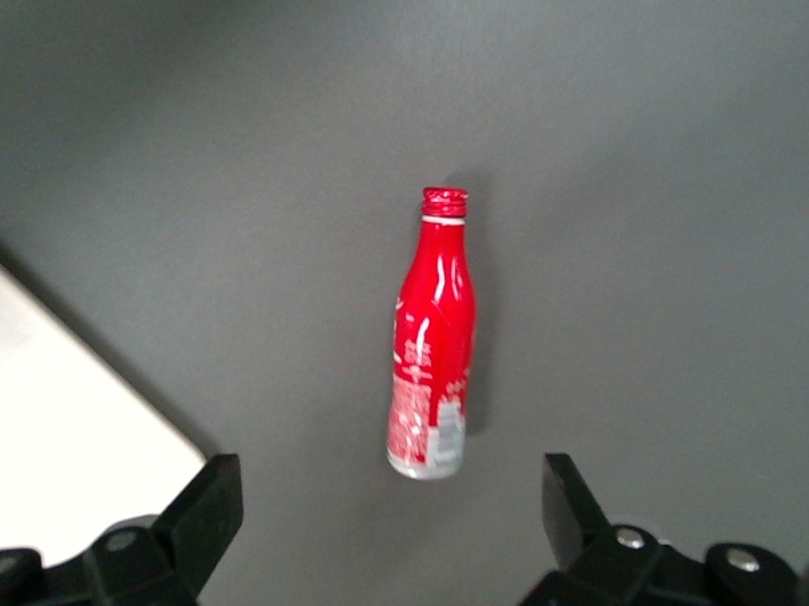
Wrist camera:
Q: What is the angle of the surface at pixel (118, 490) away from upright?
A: 89 deg
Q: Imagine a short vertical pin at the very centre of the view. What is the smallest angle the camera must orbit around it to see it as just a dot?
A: 13 deg
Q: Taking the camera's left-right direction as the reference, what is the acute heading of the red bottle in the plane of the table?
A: 87 deg
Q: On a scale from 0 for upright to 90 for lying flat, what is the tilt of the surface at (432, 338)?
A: 86 deg
